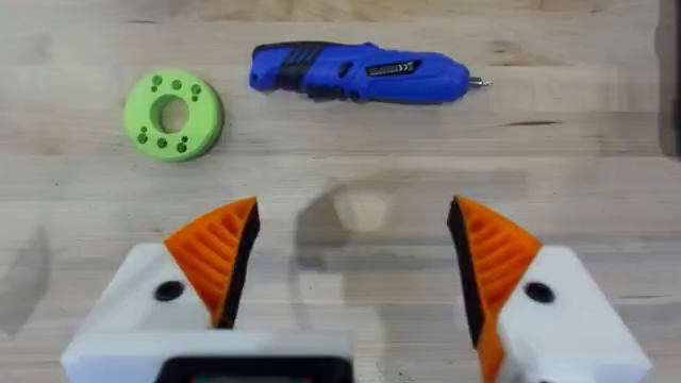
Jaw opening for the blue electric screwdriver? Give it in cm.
5.0 centimetres

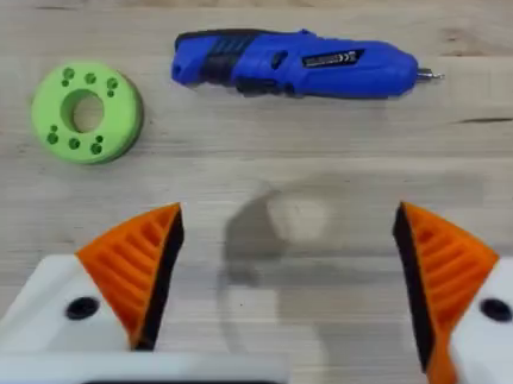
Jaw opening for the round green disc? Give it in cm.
9.2 centimetres

